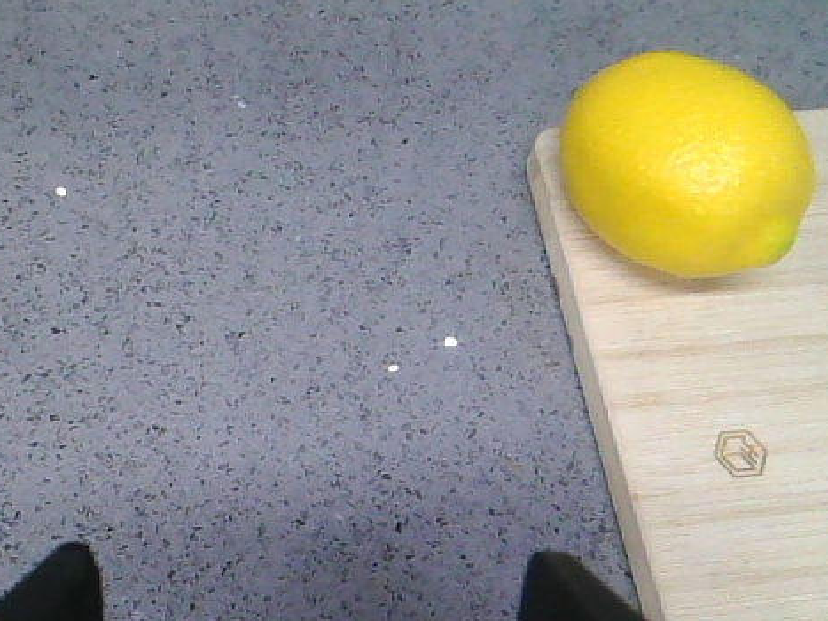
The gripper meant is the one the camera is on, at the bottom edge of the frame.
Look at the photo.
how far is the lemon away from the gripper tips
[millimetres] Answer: 214 mm
